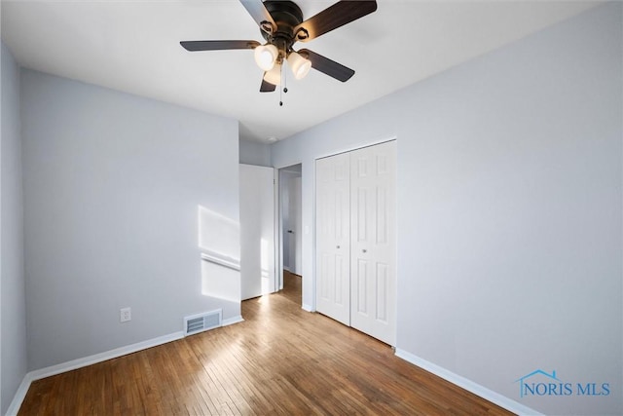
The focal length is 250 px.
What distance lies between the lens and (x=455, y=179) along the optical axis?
2012mm

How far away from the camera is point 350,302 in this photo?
115 inches

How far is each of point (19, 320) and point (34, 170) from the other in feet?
3.78

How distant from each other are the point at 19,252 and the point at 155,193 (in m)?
1.02

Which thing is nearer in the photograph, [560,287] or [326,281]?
[560,287]

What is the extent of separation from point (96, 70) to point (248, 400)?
2817 millimetres

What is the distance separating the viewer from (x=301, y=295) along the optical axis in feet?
13.2

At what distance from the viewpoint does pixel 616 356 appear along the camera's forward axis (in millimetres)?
1374

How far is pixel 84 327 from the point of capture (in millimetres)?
2195

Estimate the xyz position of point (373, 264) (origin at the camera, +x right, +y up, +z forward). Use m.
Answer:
(0.67, -0.61, 2.70)

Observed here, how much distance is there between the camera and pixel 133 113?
2455 mm

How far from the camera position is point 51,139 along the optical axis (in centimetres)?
208

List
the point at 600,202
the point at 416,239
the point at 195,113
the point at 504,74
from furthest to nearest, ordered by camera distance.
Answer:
the point at 195,113 → the point at 416,239 → the point at 504,74 → the point at 600,202

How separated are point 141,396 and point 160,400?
172 millimetres

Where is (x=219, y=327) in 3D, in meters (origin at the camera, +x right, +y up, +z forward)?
(-1.07, -1.40, 2.91)

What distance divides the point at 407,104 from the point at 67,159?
120 inches

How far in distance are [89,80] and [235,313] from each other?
276 cm

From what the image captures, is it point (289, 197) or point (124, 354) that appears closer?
point (124, 354)

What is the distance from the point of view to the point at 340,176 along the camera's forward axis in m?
3.06

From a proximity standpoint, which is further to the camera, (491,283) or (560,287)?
(491,283)

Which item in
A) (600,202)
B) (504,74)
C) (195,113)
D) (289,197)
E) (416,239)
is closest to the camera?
(600,202)

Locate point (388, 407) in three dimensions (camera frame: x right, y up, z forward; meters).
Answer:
(0.54, -1.38, 1.73)

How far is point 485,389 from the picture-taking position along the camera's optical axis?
1.83 m
